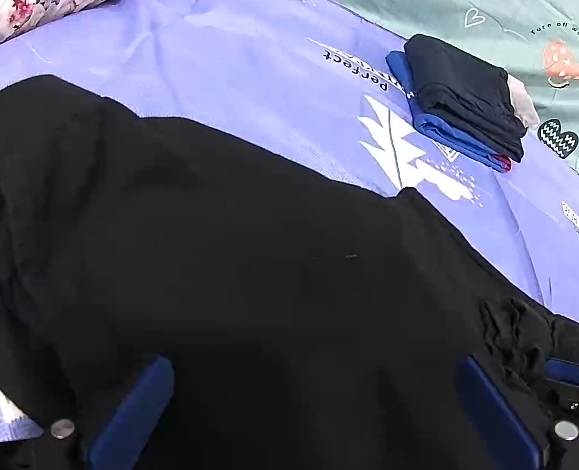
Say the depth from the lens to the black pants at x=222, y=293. Around 5.4 in
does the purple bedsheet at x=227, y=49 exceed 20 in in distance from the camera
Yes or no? No
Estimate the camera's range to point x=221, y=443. Around 3.9 in
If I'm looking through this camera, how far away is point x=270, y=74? Around 13.9 in
